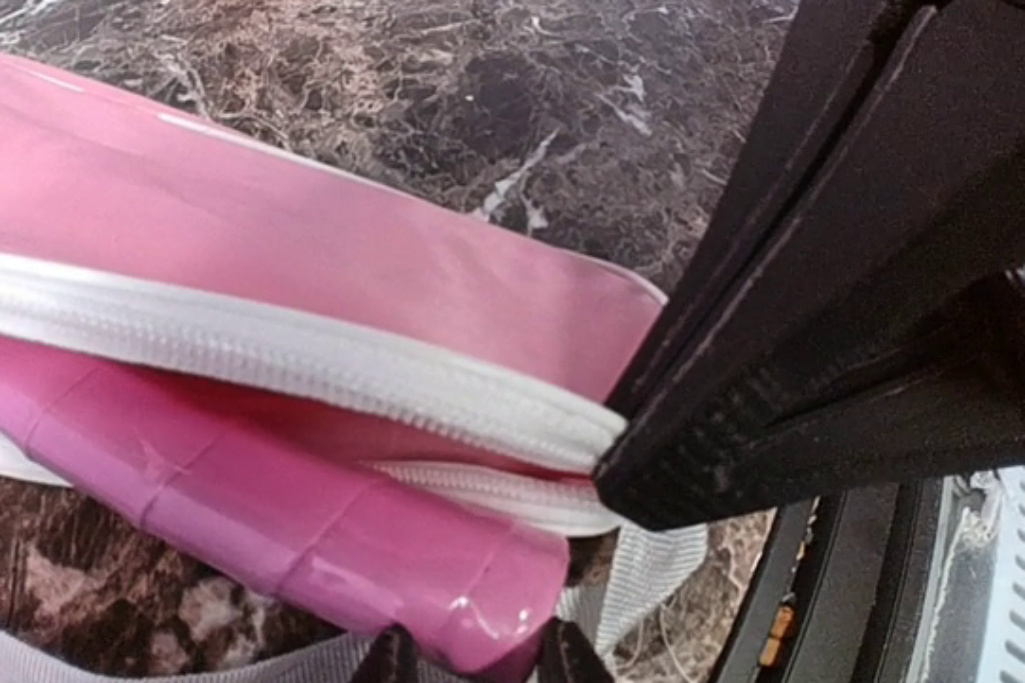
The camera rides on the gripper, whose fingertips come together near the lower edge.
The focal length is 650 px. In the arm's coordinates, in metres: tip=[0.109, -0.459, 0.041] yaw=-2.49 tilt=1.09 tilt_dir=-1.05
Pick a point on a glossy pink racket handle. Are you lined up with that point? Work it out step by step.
Glossy pink racket handle: at (335, 540)
Where the gripper would land, going straight down: (479, 651)
Offset right in the picture ≈ -0.023 m
Offset up in the picture ≈ 0.015 m
Picture right, in the arm's axes = (cos(yaw), sin(yaw)) = (cos(-2.49), sin(-2.49)) = (-0.795, -0.606)
Picture up, in the arm's axes = (-sin(yaw), cos(yaw)) = (0.606, -0.795)
Move = offset right × picture right + offset up × picture up = -0.023 × (-0.795, -0.606) + 0.015 × (0.606, -0.795) = (0.027, 0.002) m
New position = tip + move = (0.109, -0.459) + (0.027, 0.002) = (0.136, -0.457) m
Distance to move = √(0.027² + 0.002²) = 0.027 m
Lined up (within 0.02 m)? 0.027 ≥ 0.02, so no
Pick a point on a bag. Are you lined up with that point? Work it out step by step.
Bag: at (150, 309)
Where the gripper would land, going straight down: (479, 651)
Offset right in the picture ≈ -0.049 m
Offset up in the picture ≈ 0.031 m
Picture right, in the arm's axes = (cos(yaw), sin(yaw)) = (cos(-2.49), sin(-2.49)) = (-0.795, -0.606)
Picture up, in the arm's axes = (-sin(yaw), cos(yaw)) = (0.606, -0.795)
Move = offset right × picture right + offset up × picture up = -0.049 × (-0.795, -0.606) + 0.031 × (0.606, -0.795) = (0.058, 0.005) m
New position = tip + move = (0.109, -0.459) + (0.058, 0.005) = (0.167, -0.454) m
Distance to move = √(0.058² + 0.005²) = 0.058 m
Lined up (within 0.02 m)? 0.058 ≥ 0.02, so no
